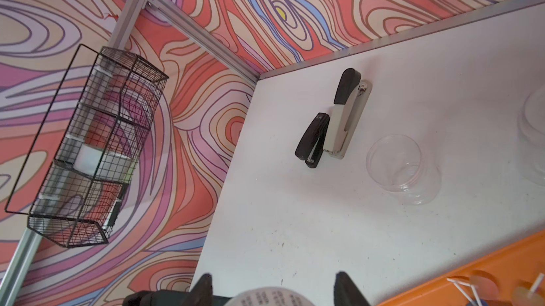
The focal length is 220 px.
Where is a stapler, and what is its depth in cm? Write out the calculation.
Pixel: (351, 93)
Edges: (332, 108), (359, 118)
Apparent span = sqrt((359 - 332)^2 + (118 - 108)^2) = 29 px
Physical span ≈ 5.7 cm
Depth = focal length * physical span / apparent span = 220 * 5.7 / 29 = 43.2 cm
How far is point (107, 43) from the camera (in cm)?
53.1
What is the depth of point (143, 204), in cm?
62.1
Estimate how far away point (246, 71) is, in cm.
75.7
